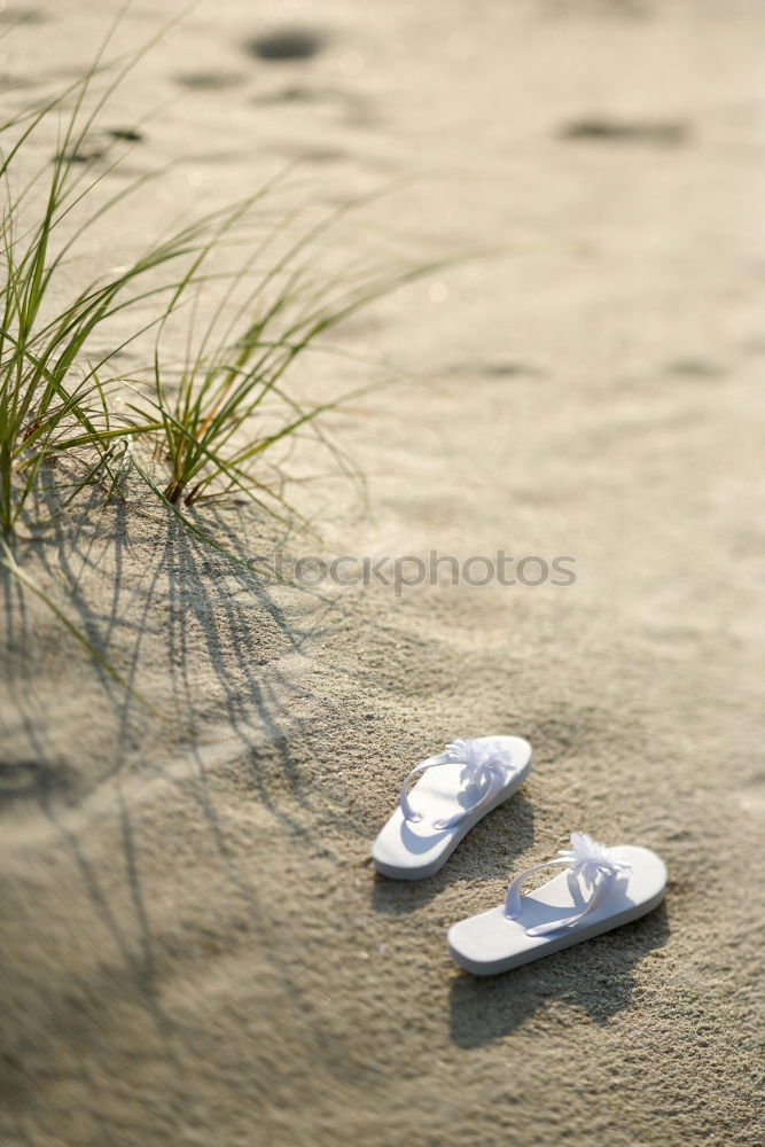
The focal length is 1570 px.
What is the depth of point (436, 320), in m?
2.468
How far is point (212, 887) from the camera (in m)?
1.301
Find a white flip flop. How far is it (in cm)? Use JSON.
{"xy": [562, 906], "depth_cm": 140.7}
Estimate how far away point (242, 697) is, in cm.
145.7
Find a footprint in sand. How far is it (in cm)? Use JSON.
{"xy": [626, 131], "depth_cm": 338.6}
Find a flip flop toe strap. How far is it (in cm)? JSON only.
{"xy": [577, 864], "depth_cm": 141.9}
